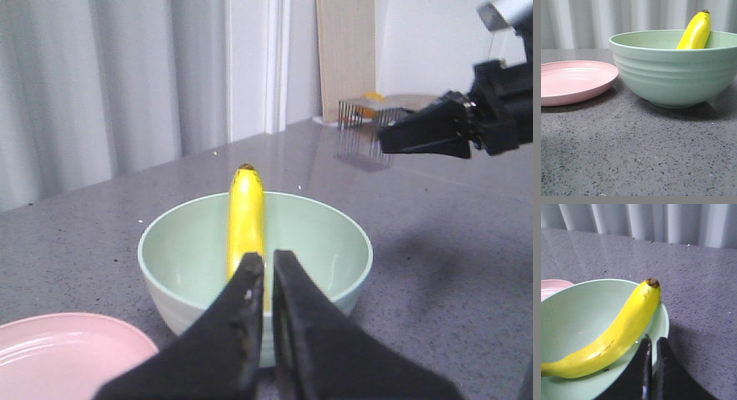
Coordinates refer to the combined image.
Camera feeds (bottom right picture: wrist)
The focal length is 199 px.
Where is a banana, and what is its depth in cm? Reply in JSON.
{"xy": [612, 338], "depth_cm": 27.1}
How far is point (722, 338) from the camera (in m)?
0.329
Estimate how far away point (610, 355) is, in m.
0.269
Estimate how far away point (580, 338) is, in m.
0.319
